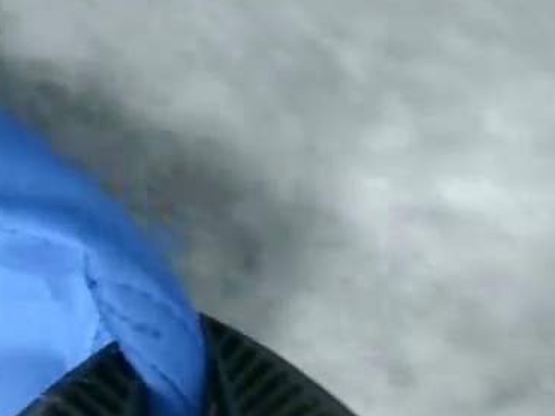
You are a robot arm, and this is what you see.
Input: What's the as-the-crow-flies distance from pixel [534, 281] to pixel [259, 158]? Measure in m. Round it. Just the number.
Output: 0.07
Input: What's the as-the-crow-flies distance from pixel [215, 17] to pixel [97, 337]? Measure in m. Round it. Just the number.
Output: 0.07
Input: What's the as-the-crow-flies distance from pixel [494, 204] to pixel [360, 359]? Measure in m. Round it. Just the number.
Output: 0.05
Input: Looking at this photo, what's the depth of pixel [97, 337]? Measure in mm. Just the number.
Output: 143
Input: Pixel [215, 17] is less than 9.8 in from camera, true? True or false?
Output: True
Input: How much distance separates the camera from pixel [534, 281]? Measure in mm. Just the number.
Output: 162
